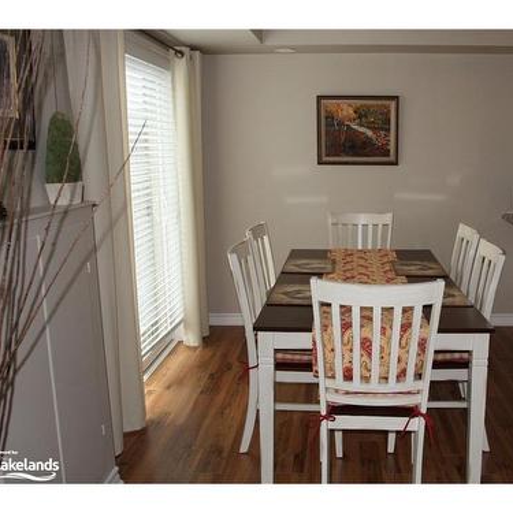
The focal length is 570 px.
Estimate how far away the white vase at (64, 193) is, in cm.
222.3
